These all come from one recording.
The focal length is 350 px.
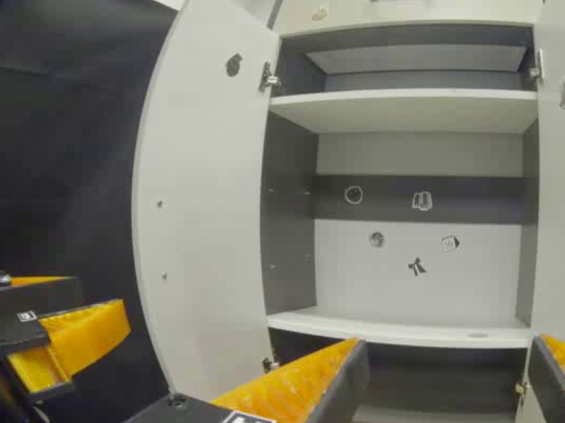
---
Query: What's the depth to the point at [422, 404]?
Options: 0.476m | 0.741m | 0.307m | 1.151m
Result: 0.476m
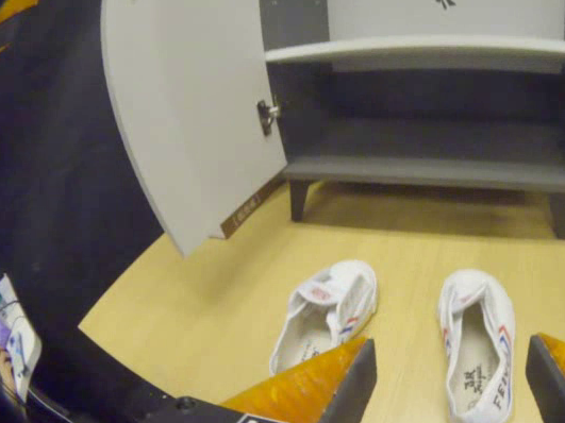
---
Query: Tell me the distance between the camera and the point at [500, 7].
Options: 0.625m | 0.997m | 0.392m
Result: 0.392m
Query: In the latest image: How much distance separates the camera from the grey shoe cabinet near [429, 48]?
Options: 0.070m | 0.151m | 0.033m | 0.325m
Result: 0.325m
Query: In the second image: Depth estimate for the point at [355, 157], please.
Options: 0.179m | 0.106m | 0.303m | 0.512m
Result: 0.512m
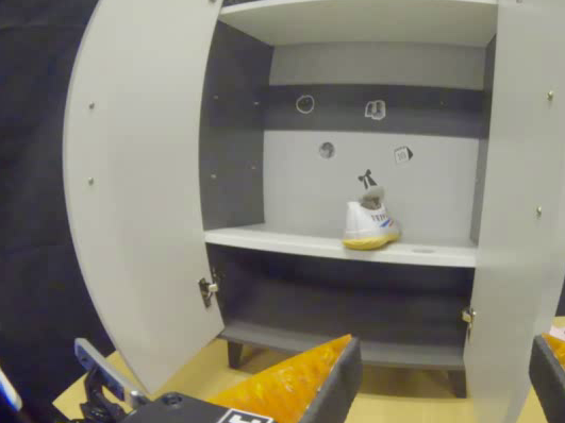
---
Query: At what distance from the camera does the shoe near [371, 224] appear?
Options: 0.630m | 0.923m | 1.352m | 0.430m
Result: 0.430m
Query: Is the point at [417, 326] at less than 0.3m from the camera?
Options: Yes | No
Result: No
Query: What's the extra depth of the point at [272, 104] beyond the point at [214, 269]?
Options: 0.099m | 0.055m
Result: 0.099m
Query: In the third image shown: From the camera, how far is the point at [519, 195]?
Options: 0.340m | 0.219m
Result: 0.219m
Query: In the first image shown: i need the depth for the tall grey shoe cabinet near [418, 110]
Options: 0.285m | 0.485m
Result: 0.485m
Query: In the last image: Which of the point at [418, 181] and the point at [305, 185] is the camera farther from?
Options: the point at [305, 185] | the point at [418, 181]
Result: the point at [305, 185]
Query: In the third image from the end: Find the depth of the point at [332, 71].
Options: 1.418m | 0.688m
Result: 0.688m
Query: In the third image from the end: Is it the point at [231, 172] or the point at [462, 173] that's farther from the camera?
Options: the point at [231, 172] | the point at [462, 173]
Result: the point at [462, 173]
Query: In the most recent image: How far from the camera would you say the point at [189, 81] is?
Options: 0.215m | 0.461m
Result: 0.461m
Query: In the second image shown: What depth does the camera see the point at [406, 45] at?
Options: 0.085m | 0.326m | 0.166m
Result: 0.326m
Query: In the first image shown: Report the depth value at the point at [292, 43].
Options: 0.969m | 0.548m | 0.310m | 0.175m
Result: 0.548m
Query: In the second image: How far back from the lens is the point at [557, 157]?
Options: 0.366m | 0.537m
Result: 0.366m
